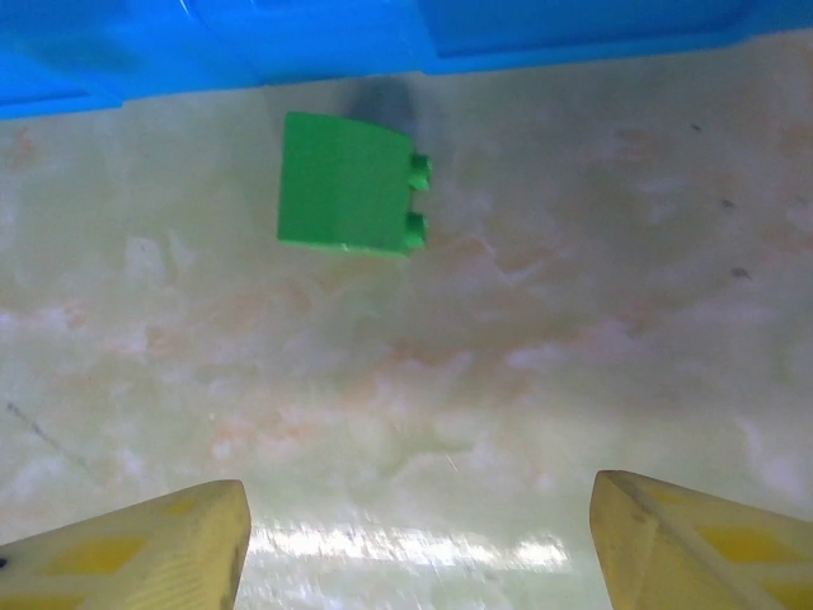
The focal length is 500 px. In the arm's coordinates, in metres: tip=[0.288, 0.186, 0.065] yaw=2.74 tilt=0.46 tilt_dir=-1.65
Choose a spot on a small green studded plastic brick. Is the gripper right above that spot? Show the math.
Small green studded plastic brick: at (346, 184)
Going straight down, the gripper lands at: (446, 428)
Offset right in the picture ≈ -0.021 m
Offset up in the picture ≈ 0.067 m
Picture right, in the arm's axes = (cos(yaw), sin(yaw)) = (cos(2.74), sin(2.74)) = (-0.920, 0.391)
Picture up, in the arm's axes = (-sin(yaw), cos(yaw)) = (-0.391, -0.920)
Move = offset right × picture right + offset up × picture up = -0.021 × (-0.920, 0.391) + 0.067 × (-0.391, -0.920) = (-0.007, -0.070) m
Goal = tip + move = (0.288, 0.186) + (-0.007, -0.070) = (0.281, 0.116) m
Distance to move = √((-0.007)² + (-0.070)²) = 0.070 m
Lined up (within 0.02 m)? 0.070 ≥ 0.02, so no
